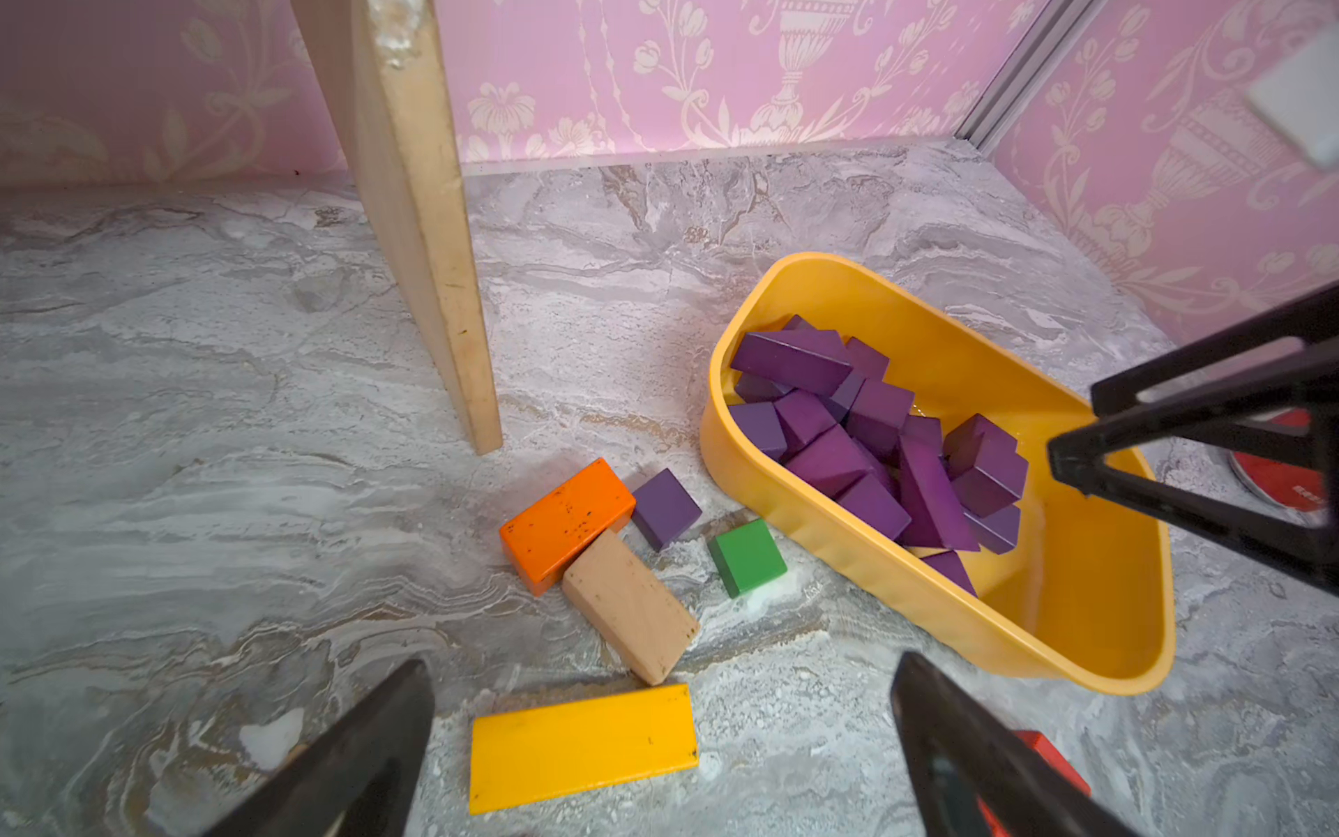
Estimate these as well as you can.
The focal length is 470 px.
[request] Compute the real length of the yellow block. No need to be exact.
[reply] 9 centimeters
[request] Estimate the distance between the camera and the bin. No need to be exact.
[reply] 25 centimeters
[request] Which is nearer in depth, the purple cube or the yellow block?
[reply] the yellow block
